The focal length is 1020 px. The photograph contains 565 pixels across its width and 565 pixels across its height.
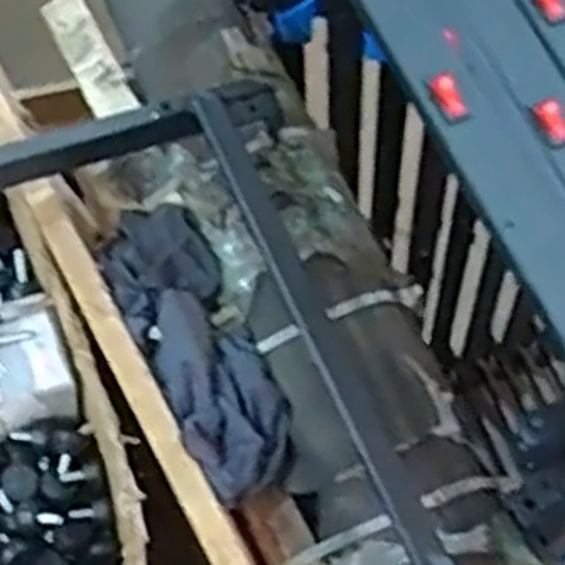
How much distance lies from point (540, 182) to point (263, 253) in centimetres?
23.0

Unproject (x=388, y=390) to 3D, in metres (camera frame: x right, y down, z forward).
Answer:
(0.069, 0.071, 0.672)

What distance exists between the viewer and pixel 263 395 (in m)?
0.674

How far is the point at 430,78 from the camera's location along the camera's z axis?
1.796 ft

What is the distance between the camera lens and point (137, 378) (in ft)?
2.229

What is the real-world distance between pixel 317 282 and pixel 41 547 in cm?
27.5

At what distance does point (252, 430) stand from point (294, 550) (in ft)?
0.272

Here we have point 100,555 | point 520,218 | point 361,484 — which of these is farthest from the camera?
point 100,555

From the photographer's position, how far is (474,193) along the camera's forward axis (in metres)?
0.521

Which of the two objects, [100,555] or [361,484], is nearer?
[361,484]

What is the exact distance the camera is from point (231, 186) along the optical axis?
2.384 ft

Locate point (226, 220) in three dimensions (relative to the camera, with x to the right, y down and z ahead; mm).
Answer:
(-40, -43, 727)

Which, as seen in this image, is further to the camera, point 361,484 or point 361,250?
point 361,250

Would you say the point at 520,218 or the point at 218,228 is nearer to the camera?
the point at 520,218

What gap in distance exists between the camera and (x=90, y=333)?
70.0 cm

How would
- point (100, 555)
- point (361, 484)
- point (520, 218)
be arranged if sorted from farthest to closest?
1. point (100, 555)
2. point (361, 484)
3. point (520, 218)

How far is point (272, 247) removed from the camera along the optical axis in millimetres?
711

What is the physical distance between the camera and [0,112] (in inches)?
30.52

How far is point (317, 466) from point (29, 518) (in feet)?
0.724

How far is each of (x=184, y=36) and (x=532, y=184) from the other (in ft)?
1.231

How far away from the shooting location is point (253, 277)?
0.705m

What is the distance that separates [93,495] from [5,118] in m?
0.290

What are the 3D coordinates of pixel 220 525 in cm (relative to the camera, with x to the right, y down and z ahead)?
(-3.8, 15.1, 62.5)
